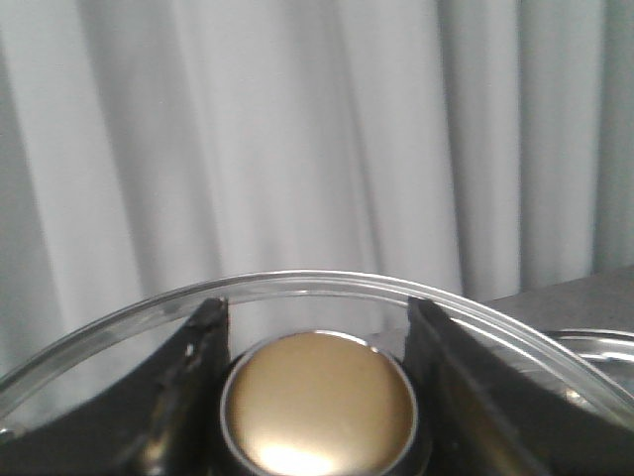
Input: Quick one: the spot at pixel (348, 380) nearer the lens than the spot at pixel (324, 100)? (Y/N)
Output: Y.
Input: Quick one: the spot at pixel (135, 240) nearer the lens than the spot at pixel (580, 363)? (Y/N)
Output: N.
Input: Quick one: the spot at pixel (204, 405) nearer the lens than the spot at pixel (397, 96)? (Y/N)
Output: Y.
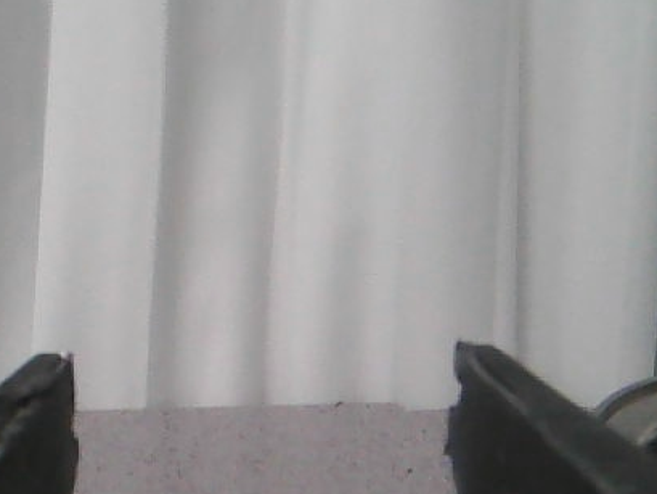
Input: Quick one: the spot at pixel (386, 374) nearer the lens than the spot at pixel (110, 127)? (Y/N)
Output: N.
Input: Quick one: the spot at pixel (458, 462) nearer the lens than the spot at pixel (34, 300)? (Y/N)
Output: Y.
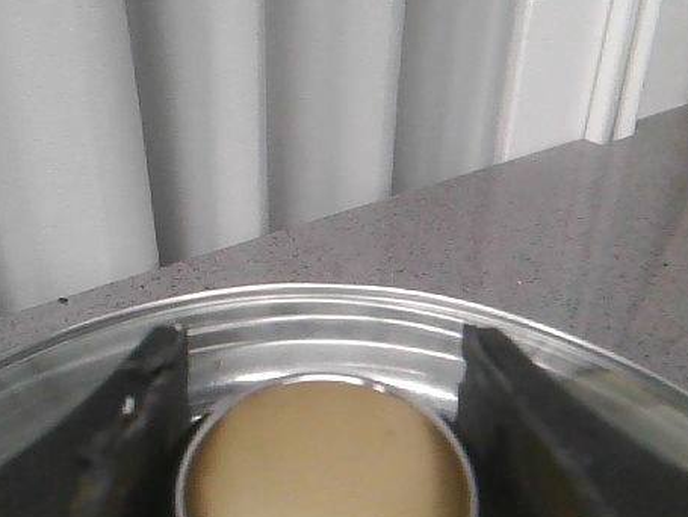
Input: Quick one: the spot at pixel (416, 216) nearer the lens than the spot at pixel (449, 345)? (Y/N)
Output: N.
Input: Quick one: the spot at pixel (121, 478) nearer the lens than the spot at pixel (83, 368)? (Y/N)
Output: Y.
